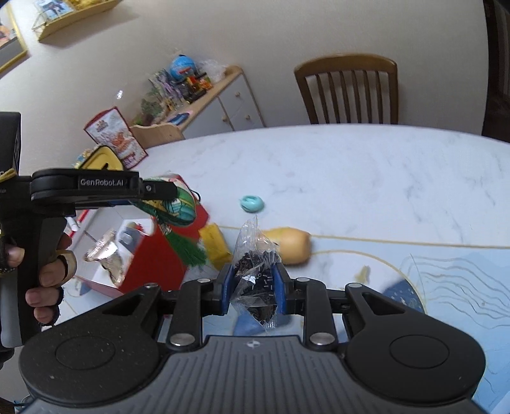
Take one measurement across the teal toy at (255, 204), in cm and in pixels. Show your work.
Actual size ≈ 4.1 cm
Endpoints: (240, 204), (264, 204)
Apparent size = 264 − 240 = 24 px
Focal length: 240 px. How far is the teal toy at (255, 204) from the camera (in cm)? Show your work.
Depth = focal length × actual size ÷ apparent size = 240 × 4.1 ÷ 24 = 41.0 cm
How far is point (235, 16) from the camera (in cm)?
84.6
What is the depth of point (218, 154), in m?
0.59
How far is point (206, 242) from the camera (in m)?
0.36
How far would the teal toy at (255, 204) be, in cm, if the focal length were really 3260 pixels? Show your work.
Depth = focal length × actual size ÷ apparent size = 3260 × 4.1 ÷ 24 = 556.9 cm
